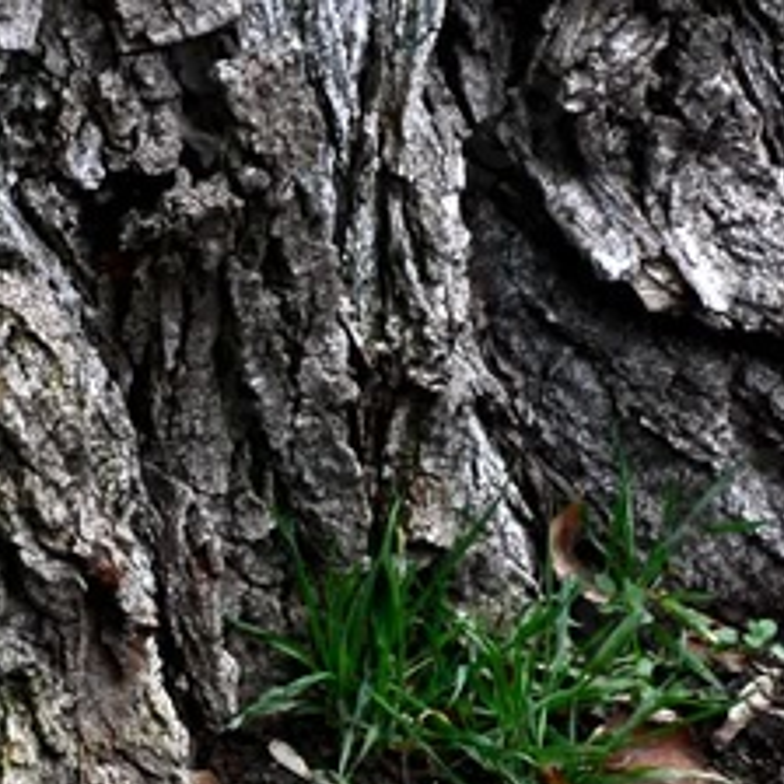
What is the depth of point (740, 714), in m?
3.390
